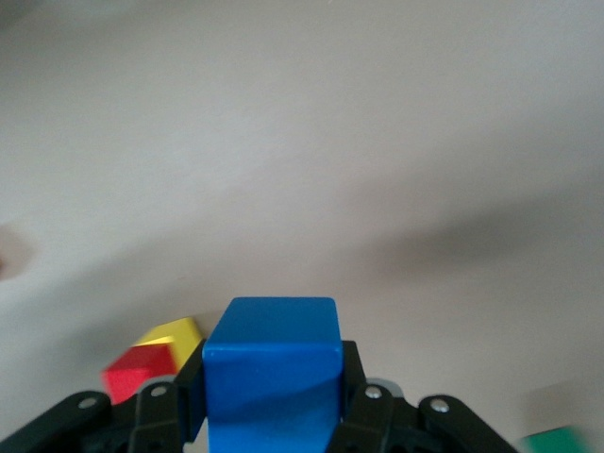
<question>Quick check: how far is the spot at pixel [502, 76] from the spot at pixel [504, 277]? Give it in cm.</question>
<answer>Best guess: 19.5 cm.</answer>
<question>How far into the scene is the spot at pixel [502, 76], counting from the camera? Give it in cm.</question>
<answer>The camera is 33.3 cm from the spot at pixel [502, 76].</answer>
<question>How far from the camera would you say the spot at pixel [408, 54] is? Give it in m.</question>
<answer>Roughly 0.340 m.</answer>
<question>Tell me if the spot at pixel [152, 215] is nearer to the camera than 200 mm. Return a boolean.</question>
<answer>False</answer>
